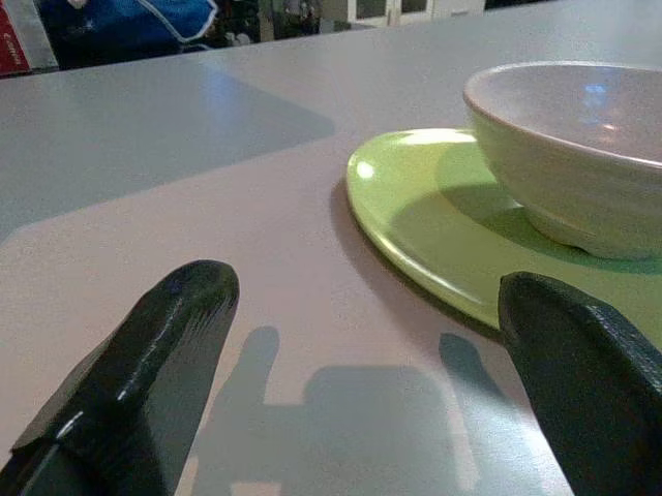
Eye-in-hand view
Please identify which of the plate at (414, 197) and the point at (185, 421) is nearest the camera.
the point at (185, 421)

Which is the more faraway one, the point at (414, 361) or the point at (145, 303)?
the point at (414, 361)

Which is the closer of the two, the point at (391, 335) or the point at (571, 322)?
the point at (571, 322)

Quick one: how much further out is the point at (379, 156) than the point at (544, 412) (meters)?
about 0.167 metres

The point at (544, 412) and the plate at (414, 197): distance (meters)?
about 0.155 metres

